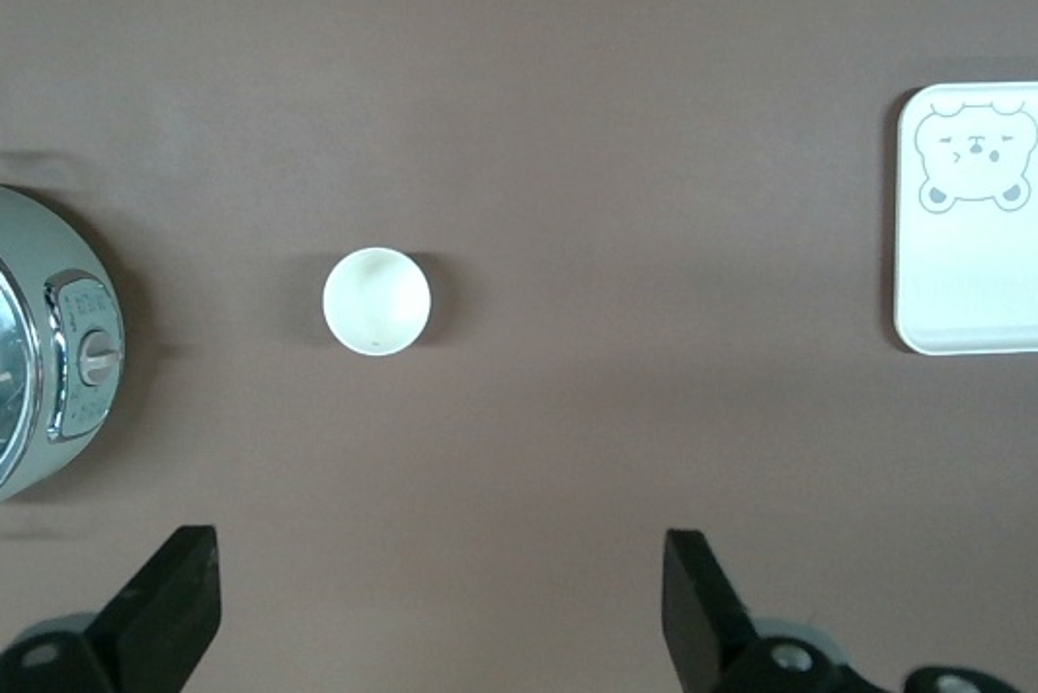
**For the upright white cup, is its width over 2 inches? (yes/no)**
yes

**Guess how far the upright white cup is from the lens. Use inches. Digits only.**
21.5

